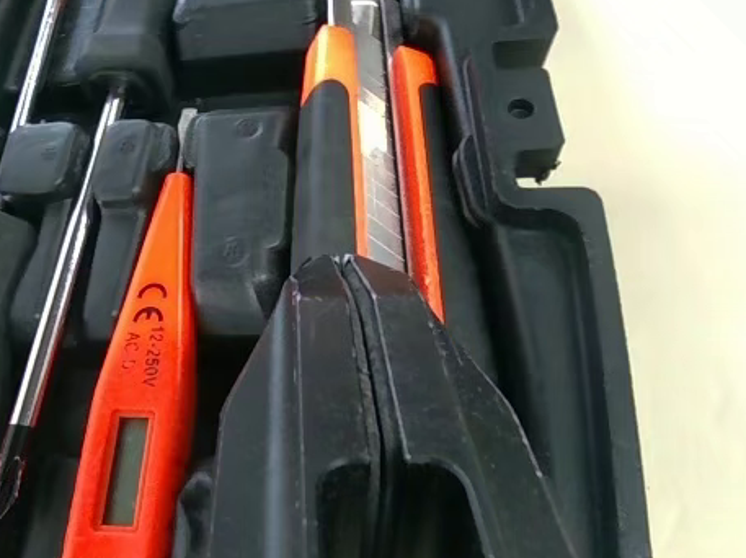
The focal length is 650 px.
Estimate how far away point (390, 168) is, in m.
0.127
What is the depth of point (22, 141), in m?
0.146
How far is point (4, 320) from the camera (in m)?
0.129
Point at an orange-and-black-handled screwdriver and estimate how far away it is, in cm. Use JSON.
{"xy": [142, 413], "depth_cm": 11.1}
